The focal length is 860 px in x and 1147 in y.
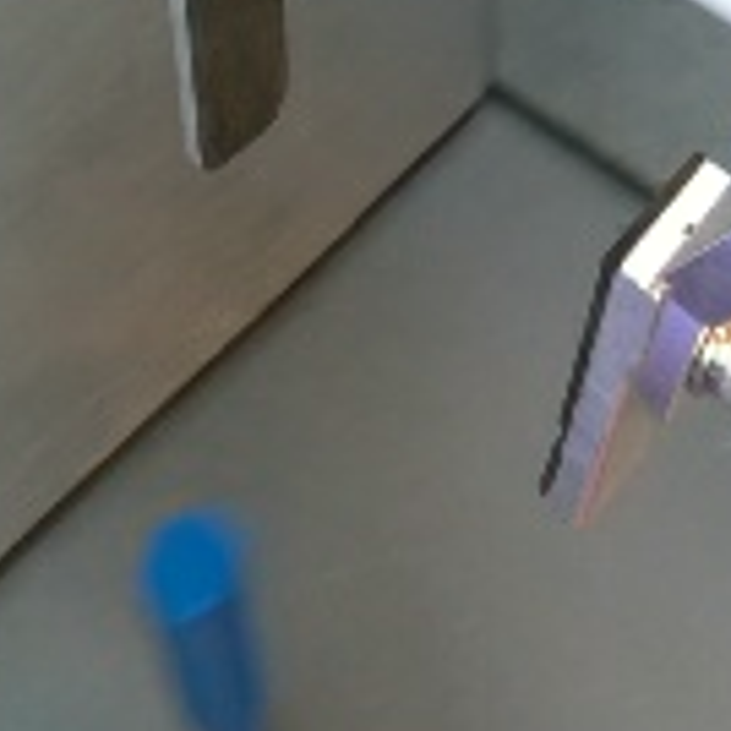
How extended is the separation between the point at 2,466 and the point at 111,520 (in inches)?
1.61

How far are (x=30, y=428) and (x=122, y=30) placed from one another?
0.118 metres

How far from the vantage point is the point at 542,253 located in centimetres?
38.1

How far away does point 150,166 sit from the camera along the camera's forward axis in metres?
0.330

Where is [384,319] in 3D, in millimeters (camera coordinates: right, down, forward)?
(8, -14, 361)

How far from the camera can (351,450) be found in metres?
0.326

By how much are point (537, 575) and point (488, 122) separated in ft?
0.642

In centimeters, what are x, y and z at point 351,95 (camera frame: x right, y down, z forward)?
(-0.6, -8.9, 38.3)

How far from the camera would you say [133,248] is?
32.5 centimetres

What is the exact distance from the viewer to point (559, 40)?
1.364 feet

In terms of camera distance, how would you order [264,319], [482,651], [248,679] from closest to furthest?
[248,679] → [482,651] → [264,319]

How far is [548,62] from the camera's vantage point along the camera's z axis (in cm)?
41.9

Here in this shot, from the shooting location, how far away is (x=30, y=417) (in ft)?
0.984

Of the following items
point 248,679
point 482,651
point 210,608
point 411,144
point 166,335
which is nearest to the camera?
point 210,608

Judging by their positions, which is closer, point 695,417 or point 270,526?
point 270,526

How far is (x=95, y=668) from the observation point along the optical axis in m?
0.280

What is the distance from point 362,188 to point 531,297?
0.083 metres

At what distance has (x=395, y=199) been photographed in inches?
15.73

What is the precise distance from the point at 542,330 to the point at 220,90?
0.240 meters

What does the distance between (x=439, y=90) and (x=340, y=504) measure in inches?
6.84

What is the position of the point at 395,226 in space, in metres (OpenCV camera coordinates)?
(0.013, -0.047, 0.390)

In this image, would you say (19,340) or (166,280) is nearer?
(19,340)

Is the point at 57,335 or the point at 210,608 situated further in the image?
the point at 57,335
